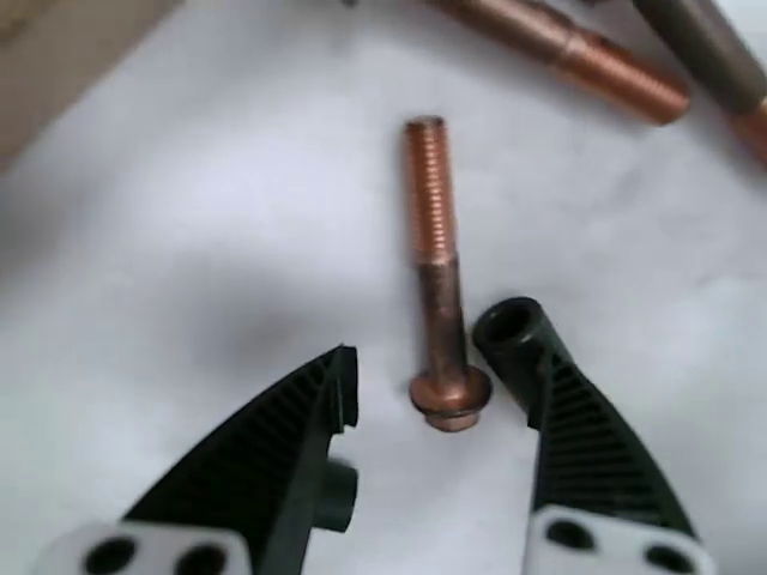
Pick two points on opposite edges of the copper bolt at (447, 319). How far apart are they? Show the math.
Actual size ≈ 7.6 cm
Endpoints: (442, 119), (451, 432)
Size in the image = √((451 - 442)² + (432 - 119)²) = 313 px
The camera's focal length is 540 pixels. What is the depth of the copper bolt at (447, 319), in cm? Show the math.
Depth = focal length × actual size / size in the image = 540 × 7.6 / 313 = 13.1 cm
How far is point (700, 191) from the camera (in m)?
0.124
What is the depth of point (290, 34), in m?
0.107
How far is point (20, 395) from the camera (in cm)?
14.8
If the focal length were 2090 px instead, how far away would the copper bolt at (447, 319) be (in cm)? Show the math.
Depth = focal length × actual size / size in the image = 2090 × 7.6 / 313 = 50.7 cm
